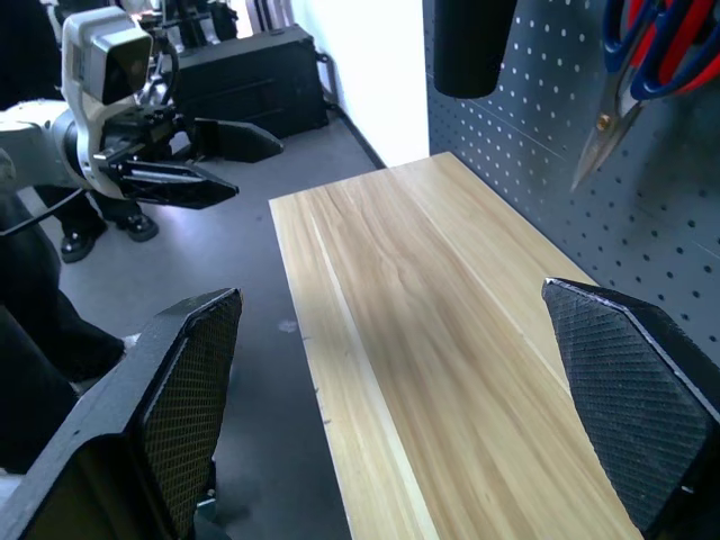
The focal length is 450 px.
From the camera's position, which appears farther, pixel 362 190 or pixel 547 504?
pixel 362 190

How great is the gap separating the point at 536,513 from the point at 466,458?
54mm

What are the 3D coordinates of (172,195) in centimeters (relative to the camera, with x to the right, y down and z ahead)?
(-12.1, -4.8, 29.4)

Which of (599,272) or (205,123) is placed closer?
(205,123)

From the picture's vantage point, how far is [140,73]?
0.912ft

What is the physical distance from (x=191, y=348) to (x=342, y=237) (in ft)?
1.580

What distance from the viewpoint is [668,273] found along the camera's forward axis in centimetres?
34.3

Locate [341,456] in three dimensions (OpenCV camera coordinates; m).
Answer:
(-0.010, 0.143, 0.336)

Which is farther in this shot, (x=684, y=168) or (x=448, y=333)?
(x=448, y=333)

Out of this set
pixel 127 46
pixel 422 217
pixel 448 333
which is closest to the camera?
pixel 127 46

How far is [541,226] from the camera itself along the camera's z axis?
0.499m

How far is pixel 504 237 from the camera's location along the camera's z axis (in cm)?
50.1

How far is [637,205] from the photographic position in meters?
0.353

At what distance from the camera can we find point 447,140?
28.38 inches

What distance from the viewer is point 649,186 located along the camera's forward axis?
0.335m

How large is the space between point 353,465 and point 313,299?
191 mm

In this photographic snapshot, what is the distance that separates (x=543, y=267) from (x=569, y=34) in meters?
0.213

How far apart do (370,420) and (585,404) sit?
0.286 meters

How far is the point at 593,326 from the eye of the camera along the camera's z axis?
0.272ft

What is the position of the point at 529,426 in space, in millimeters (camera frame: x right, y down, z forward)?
(129, 118, 326)

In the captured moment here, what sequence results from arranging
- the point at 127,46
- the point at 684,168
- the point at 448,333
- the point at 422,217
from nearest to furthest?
1. the point at 127,46
2. the point at 684,168
3. the point at 448,333
4. the point at 422,217

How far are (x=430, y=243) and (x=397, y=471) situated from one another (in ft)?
0.887

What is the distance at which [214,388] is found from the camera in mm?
83
